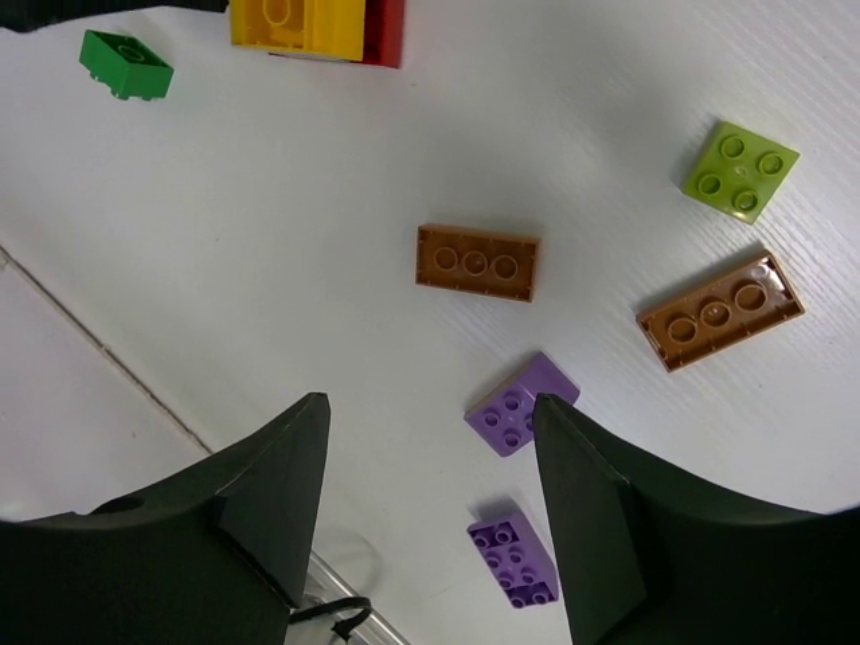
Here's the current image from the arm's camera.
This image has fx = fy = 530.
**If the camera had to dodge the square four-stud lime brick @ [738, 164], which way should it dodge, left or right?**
left

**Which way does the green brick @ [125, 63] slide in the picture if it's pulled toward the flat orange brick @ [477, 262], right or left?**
right

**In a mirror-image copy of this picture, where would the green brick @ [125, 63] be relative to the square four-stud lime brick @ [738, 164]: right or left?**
right

